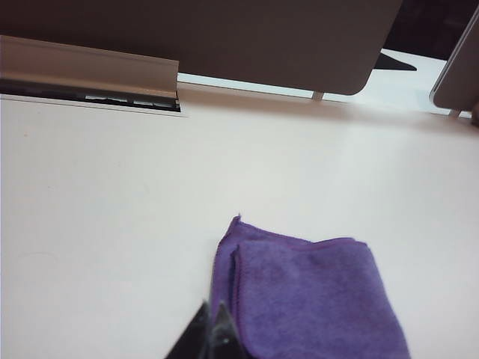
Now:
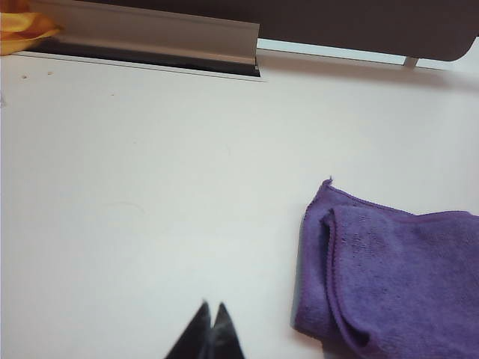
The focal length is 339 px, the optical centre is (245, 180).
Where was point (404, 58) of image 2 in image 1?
[312, 93]
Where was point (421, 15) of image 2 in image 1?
[323, 56]
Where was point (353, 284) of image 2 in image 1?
[255, 313]
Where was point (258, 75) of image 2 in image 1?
[178, 109]
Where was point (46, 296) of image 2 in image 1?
out of view
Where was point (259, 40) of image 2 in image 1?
[180, 75]
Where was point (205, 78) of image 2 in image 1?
[126, 114]
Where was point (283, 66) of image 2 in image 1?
[203, 100]
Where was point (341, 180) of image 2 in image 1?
[252, 213]
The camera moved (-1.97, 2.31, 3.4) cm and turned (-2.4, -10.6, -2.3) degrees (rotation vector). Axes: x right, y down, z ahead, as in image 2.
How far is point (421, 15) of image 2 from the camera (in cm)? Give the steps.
Match in image 1: (323, 56)
Lens distortion: small
Without the rotation = (323, 56) rotated by (2.4, 10.6, 2.3) degrees = (401, 36)
Disparity in y = 36 − 15 = 21 px
Pixels from centre = 36 − 180 = -144 px
Depth = (focal length × move down − pixels from centre × move ahead) ÷ disparity = (339 × 2.31 − (-144) × 3.4) ÷ 21 = (783.09 − (-489.6)) ÷ 21 = 1272.69 ÷ 21 = 60.6 cm
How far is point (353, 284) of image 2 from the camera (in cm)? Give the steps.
Match in image 1: (255, 313)
Lens distortion: small
Without the rotation = (255, 313) rotated by (2.4, 10.6, 2.3) degrees = (313, 301)
Disparity in x = 313 − 353 = -40 px
Pixels from centre = 313 − 245 = 68 px
Depth = (focal length × move right − pixels from centre × move ahead) ÷ disparity = (339 × (-1.97) − 68 × 3.4) ÷ (-40) = (-667.83 − 231.2) ÷ (-40) = -899.03 ÷ (-40) = 22.5 cm
